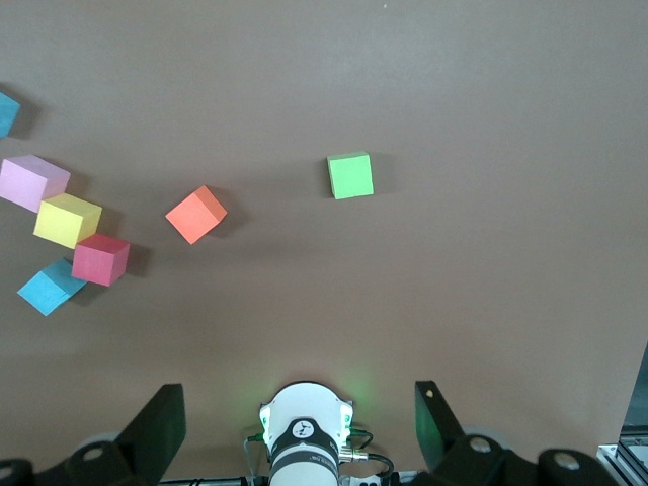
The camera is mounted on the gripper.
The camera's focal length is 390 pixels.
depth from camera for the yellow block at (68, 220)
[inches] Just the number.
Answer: 23.8
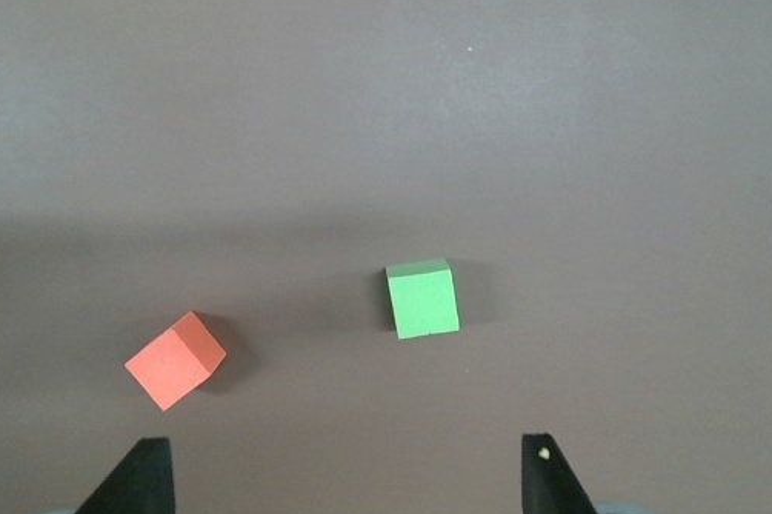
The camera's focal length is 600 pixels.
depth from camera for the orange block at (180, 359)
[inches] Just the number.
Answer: 22.2
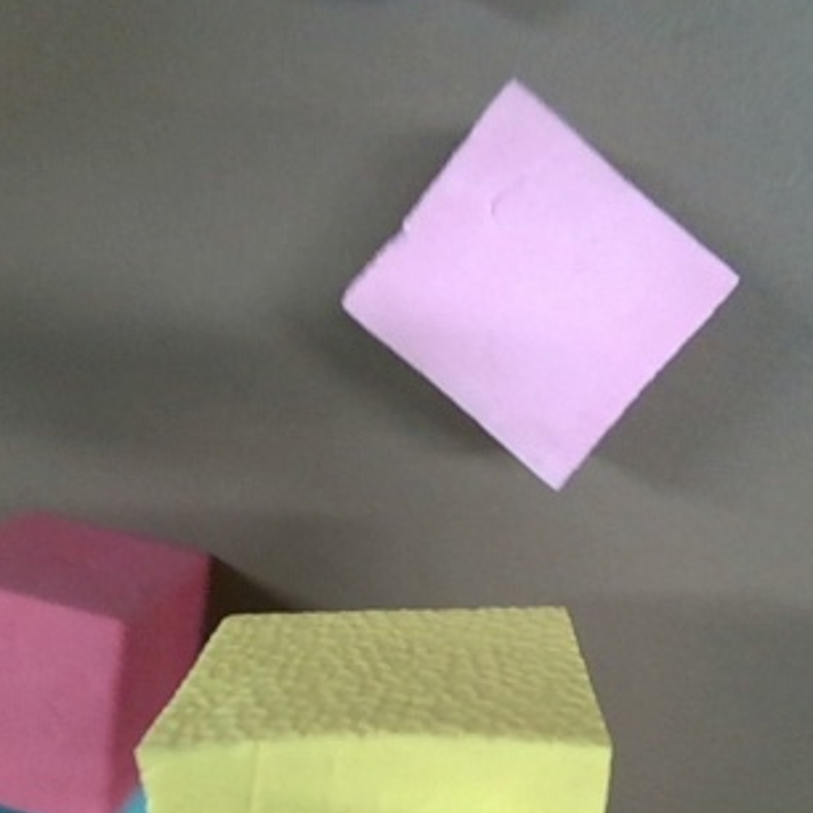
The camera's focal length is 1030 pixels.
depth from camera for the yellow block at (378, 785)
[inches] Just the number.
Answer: 4.9
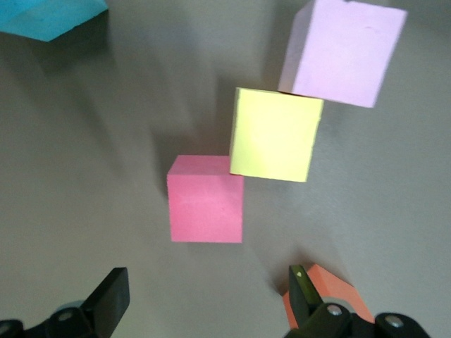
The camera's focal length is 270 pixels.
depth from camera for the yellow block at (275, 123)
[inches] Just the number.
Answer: 7.7
